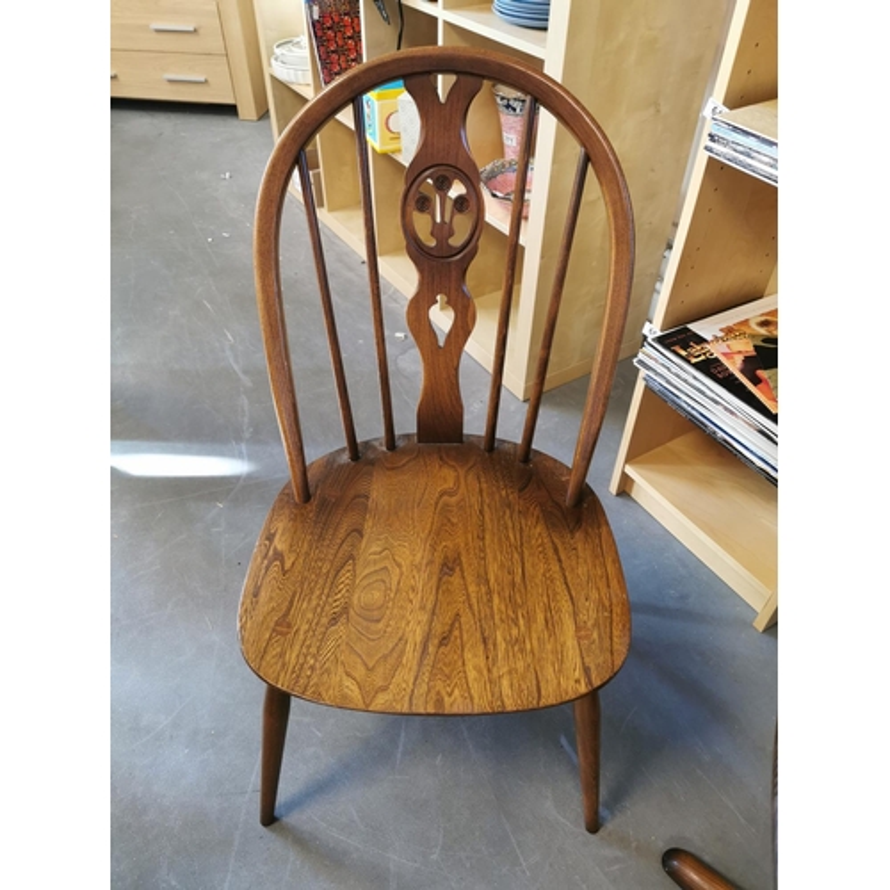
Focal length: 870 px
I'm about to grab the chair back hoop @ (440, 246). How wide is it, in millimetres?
438 mm
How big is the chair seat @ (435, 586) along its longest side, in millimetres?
438 mm
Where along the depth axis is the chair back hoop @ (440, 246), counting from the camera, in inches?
41.6 in
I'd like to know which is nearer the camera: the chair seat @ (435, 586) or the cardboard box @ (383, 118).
The chair seat
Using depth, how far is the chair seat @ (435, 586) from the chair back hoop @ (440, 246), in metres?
0.407 m
